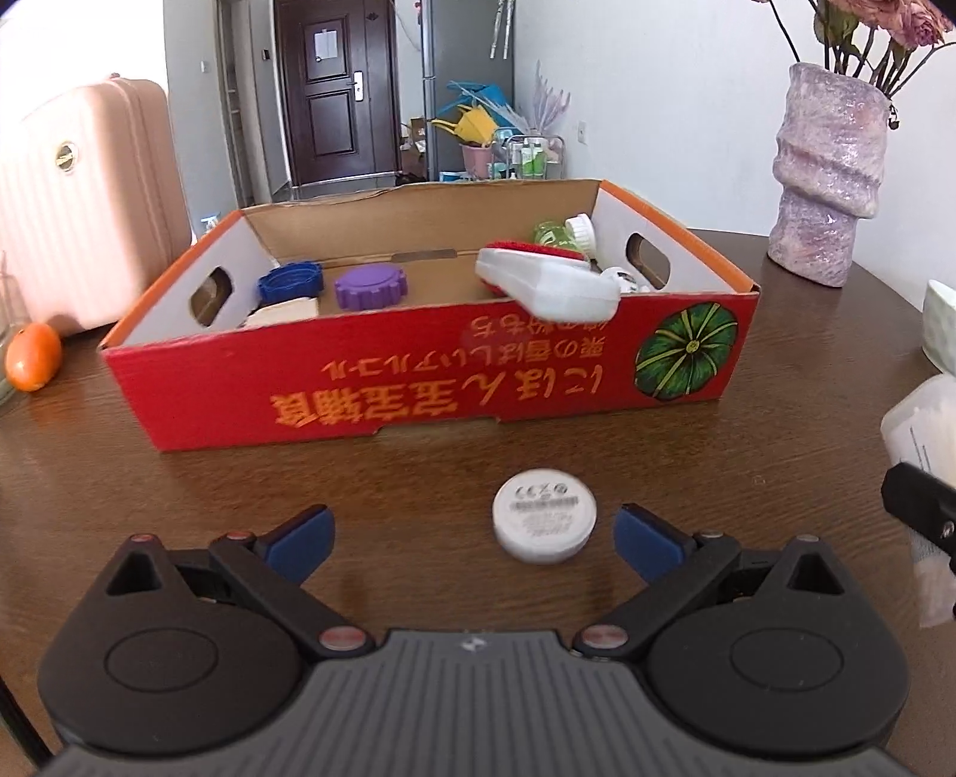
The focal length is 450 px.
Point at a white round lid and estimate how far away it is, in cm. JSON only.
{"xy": [544, 516], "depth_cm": 16.7}
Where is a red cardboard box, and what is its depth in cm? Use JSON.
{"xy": [419, 383], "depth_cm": 19.4}
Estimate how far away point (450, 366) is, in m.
0.189
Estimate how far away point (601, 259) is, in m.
0.359
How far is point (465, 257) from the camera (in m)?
0.382
